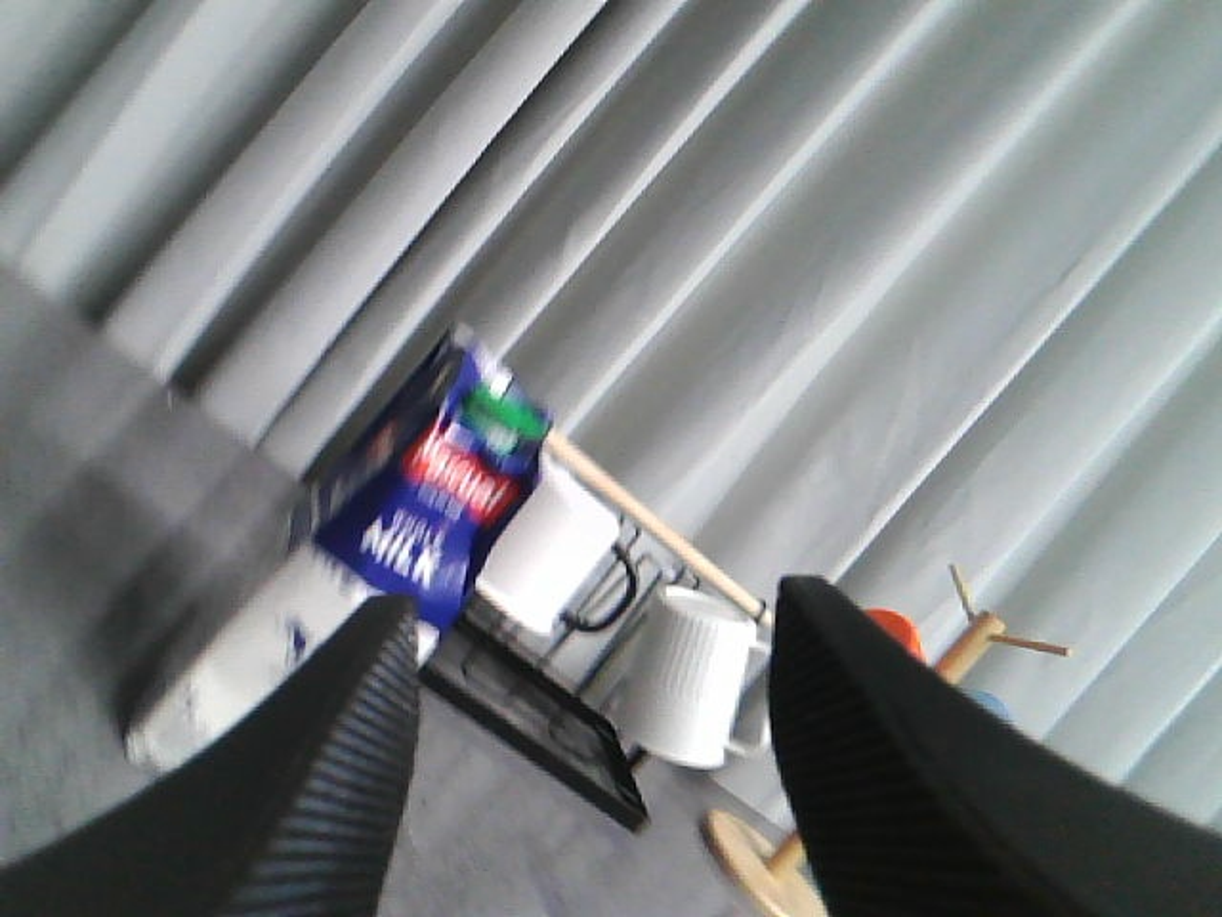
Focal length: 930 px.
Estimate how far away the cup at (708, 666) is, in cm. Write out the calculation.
Real size ≈ 11.4 cm
Endpoints: (685, 765), (724, 602)
Size in the image = sqrt((724 - 685)^2 + (765 - 602)^2) = 168 px
Depth = focal length * real size / size in the image = 930 * 11.4 / 168 = 63.1 cm
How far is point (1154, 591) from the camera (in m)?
0.95
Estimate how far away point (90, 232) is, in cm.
68.7
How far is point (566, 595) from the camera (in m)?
0.61
